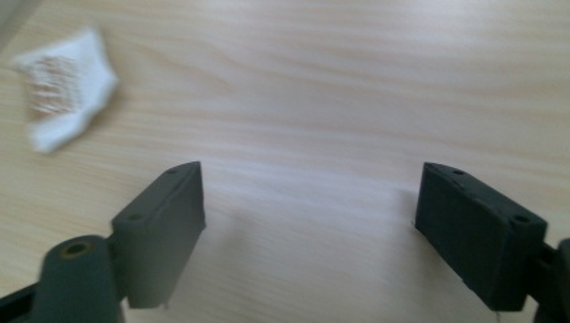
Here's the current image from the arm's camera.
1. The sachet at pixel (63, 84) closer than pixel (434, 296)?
No.
